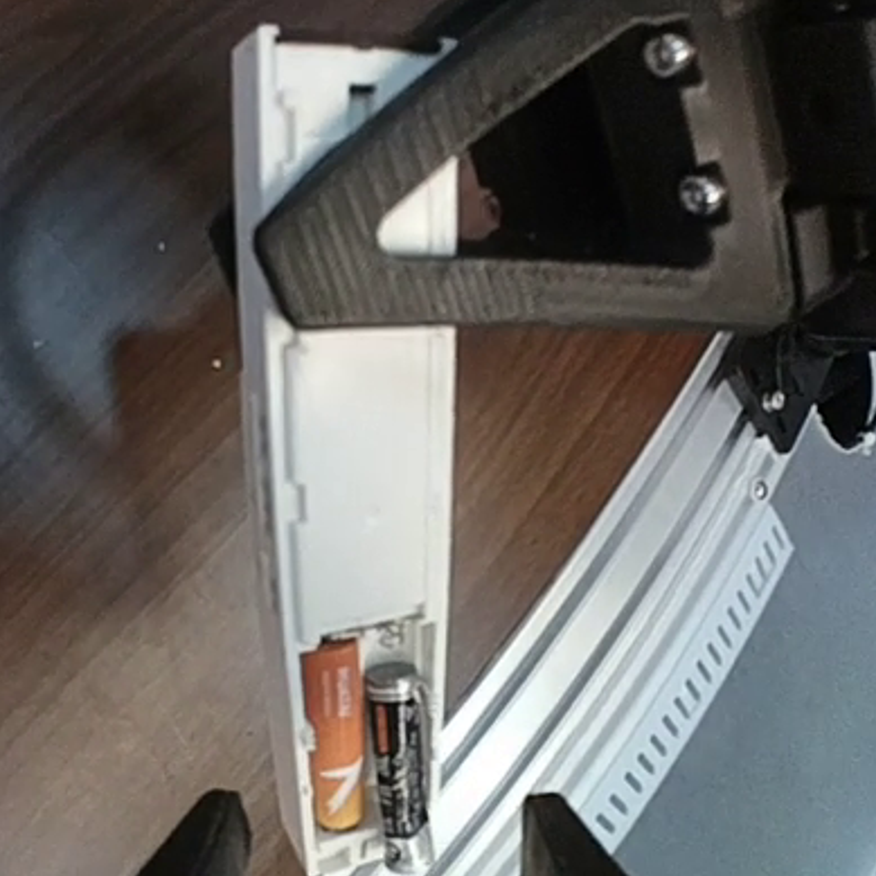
Operator: What would it take, sideways and vertically, for the arm to point at the orange battery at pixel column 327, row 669? I need it in centimetres.
Robot: 0.9 cm to the left / 0.2 cm up
Operator: How much approach distance remains between the fingertips and the orange battery? I need it in centimetres.
Robot: 3.1 cm
